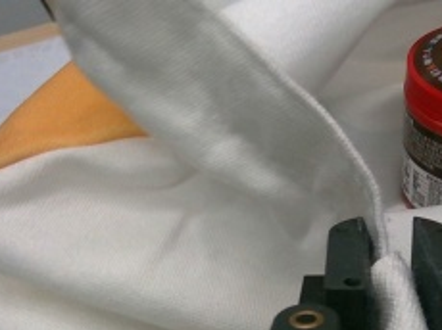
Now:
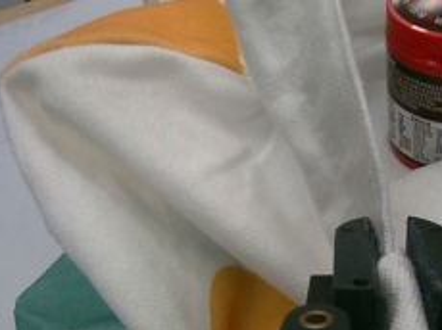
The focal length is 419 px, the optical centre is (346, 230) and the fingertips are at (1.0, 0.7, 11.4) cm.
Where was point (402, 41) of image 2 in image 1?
[422, 103]
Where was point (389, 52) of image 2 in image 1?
[407, 112]
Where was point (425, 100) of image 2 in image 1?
out of view
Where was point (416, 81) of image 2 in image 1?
[434, 143]
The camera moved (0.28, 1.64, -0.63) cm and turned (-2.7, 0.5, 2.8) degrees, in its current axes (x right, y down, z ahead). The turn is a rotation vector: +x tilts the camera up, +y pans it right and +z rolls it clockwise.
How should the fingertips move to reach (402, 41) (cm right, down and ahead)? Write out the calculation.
In image 1: (422, 103)
Lens distortion: small
Without the rotation = (422, 103) rotated by (2.7, -0.5, -2.8) degrees = (413, 78)
Disparity in y = 78 − 41 = 37 px
Pixels from centre = 78 − 230 = -152 px
Depth = (focal length × move down − pixels from centre × move ahead) / disparity = (419 × 1.64 − (-152) × (-0.63)) / 37 = (687.16 − 95.76) / 37 = 591.4 / 37 = 16.0 cm
Right of the camera = (x − centre x) × depth / focal length = (402 − 346) × 16.0 / 419 = 2.1 cm
Down from the camera = (y − centre y) × depth / focal length = (41 − 230) × 16.0 / 419 = -7.2 cm
Offset = (right, down, depth) − fingertips = (2.1, -7.2, 16.0) − (1.0, 0.7, 11.4) = (1.1, -7.9, 4.6) cm
Between the fingers? no
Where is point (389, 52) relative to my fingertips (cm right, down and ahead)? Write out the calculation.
In image 1: (407, 112)
Lens distortion: small
Without the rotation = (407, 112) rotated by (2.7, -0.5, -2.8) degrees = (398, 88)
Disparity in y = 88 − 52 = 36 px
Pixels from centre = 88 − 230 = -142 px
Depth = (focal length × move down − pixels from centre × move ahead) / disparity = (419 × 1.64 − (-142) × (-0.63)) / 36 = (687.16 − 89.46) / 36 = 597.7 / 36 = 16.6 cm
Right of the camera = (x − centre x) × depth / focal length = (389 − 346) × 16.6 / 419 = 1.7 cm
Down from the camera = (y − centre y) × depth / focal length = (52 − 230) × 16.6 / 419 = -7.1 cm
Offset = (right, down, depth) − fingertips = (1.7, -7.1, 16.6) − (1.0, 0.7, 11.4) = (0.7, -7.8, 5.2) cm
Between the fingers? no
